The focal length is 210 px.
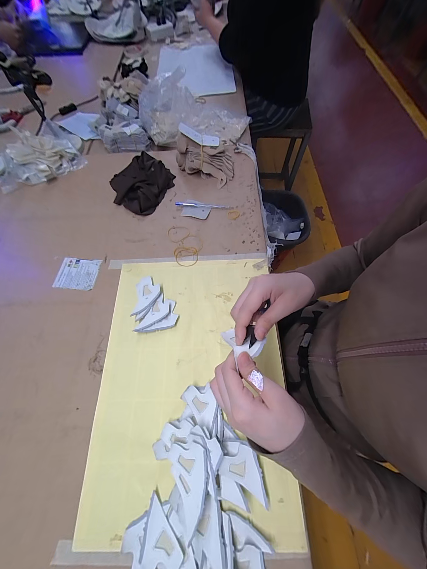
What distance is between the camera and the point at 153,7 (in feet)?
3.72

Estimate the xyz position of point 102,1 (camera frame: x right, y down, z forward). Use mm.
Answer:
(-663, -1693, 1251)

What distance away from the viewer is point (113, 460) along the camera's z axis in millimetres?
321

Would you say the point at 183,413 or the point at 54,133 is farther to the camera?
the point at 54,133

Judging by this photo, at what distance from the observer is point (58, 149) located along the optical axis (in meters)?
0.56

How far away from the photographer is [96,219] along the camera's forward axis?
50.1 cm

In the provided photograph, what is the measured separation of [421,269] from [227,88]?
38.42 inches

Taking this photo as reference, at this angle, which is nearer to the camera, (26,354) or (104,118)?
(26,354)

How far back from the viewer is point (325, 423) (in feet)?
1.24

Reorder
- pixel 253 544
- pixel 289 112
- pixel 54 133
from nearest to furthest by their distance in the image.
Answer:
1. pixel 253 544
2. pixel 54 133
3. pixel 289 112

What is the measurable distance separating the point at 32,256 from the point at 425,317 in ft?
2.20

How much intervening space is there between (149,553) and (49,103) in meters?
1.26

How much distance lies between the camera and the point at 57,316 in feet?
1.33

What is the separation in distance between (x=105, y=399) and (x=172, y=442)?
135 mm

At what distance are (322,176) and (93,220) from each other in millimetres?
1665

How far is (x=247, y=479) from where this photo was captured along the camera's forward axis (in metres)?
0.29

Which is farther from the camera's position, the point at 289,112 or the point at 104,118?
the point at 289,112

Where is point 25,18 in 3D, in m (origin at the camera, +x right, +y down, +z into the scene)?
(-0.827, -1.171, 0.921)

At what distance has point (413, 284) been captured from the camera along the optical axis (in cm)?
20.5

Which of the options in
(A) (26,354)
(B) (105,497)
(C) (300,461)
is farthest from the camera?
(A) (26,354)

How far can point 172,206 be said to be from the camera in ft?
1.69

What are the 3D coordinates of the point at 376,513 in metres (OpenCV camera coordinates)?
(0.162, 0.228, 0.208)

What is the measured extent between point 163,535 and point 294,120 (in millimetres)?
1414
